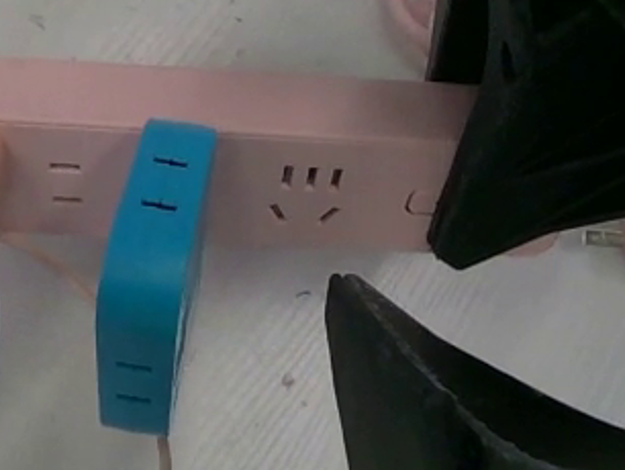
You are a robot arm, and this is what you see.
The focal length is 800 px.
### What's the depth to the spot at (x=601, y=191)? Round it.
20 centimeters

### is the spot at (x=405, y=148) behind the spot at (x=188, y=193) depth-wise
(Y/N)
Y

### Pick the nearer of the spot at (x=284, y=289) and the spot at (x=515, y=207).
The spot at (x=515, y=207)

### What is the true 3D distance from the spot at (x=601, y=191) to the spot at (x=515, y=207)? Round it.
2 centimeters

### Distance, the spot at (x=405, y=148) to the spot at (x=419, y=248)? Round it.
4 centimeters

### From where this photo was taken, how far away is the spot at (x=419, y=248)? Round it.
23 centimeters

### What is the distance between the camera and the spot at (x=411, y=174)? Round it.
21 centimeters

